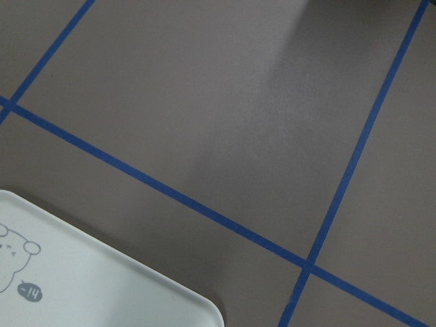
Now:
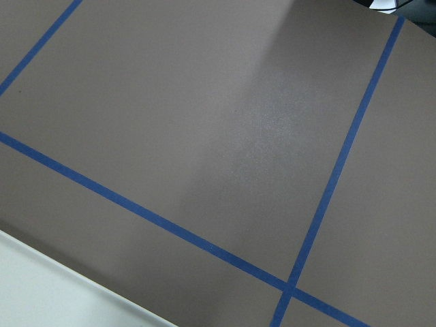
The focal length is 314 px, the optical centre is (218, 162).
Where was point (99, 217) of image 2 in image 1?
[130, 196]
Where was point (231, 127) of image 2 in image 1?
[254, 111]
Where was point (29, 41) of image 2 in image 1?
[57, 25]
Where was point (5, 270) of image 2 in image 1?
[45, 244]
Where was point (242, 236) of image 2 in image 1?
[264, 216]
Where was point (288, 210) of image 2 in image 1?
[308, 192]
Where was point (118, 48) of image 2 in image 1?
[144, 32]
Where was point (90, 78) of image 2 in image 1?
[117, 61]
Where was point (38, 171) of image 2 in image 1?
[71, 152]
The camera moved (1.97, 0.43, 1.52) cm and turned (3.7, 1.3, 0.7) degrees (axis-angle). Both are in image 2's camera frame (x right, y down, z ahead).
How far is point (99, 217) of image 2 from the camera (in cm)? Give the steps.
Match in image 1: (130, 196)
Lens distortion: small
Without the rotation = (130, 196) rotated by (-3.7, -1.3, -0.7) degrees = (122, 218)
Parallax in x = 122 − 99 = 23 px
Pixels from centre = 122 − 218 = -96 px
Depth = (focal length × move right − pixels from centre × move ahead) / parallax = (314 × 1.97 − (-96) × 1.52) / 23 = (618.58 − (-145.92)) / 23 = 764.5 / 23 = 33.2 cm
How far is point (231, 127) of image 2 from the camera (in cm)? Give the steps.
Match in image 1: (254, 111)
Lens distortion: small
Without the rotation = (254, 111) rotated by (-3.7, -1.3, -0.7) degrees = (246, 131)
Parallax in x = 246 − 231 = 15 px
Pixels from centre = 246 − 218 = 28 px
Depth = (focal length × move right − pixels from centre × move ahead) / parallax = (314 × 1.97 − 28 × 1.52) / 15 = (618.58 − 42.56) / 15 = 576.02 / 15 = 38.4 cm
